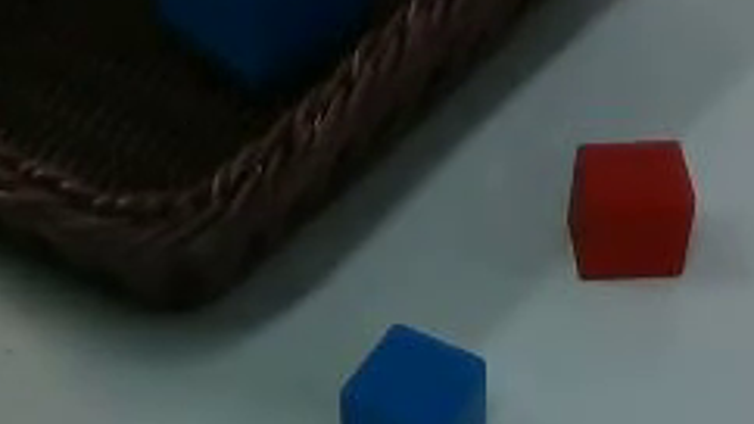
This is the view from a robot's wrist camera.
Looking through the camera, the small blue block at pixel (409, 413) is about 48.5 cm away.
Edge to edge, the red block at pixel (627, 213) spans 3.5 cm.
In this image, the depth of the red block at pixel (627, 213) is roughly 53.6 cm.
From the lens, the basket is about 50.0 cm away.
